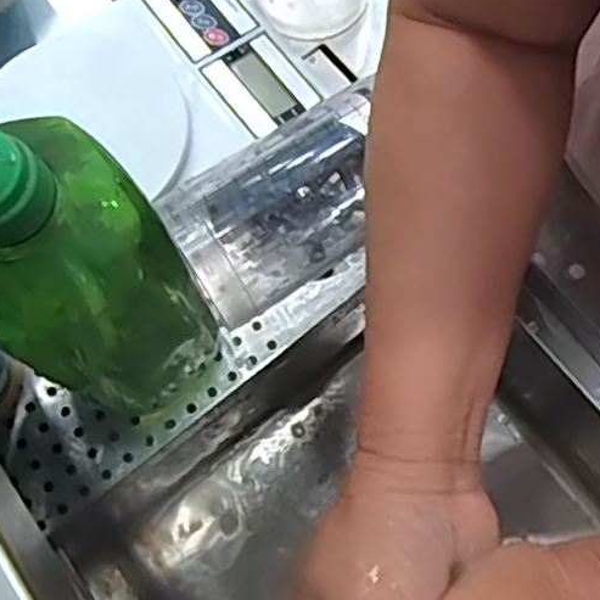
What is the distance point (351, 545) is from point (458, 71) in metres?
0.19

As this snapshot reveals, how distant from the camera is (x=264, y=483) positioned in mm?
649

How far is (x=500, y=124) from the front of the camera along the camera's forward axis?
1.054 ft

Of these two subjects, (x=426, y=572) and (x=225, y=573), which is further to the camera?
(x=225, y=573)

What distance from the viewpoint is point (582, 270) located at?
491mm

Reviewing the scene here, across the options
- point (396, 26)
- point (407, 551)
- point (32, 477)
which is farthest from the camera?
point (32, 477)

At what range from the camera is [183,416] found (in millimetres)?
478

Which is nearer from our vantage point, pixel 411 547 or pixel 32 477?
pixel 411 547

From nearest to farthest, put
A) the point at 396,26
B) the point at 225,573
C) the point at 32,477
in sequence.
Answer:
the point at 396,26 → the point at 32,477 → the point at 225,573

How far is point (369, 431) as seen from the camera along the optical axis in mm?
337

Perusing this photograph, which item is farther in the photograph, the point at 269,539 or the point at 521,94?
the point at 269,539

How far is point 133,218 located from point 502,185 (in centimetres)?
15.1

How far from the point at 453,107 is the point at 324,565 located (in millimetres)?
187

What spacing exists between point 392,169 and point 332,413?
35.1cm

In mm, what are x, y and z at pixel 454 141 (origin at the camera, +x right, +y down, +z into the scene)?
(64, -65, 324)

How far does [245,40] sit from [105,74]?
0.10 m

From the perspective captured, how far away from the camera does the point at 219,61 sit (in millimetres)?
510

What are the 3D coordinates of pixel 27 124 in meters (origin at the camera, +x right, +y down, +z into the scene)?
(-0.107, -0.069, 0.306)

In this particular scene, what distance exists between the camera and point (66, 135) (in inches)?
11.81

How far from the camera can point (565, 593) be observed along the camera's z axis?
12.36 inches

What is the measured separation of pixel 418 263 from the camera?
32.9 centimetres

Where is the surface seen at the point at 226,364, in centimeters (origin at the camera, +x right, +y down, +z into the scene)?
(-4.4, 3.7, 48.2)

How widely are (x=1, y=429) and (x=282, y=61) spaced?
0.29 m
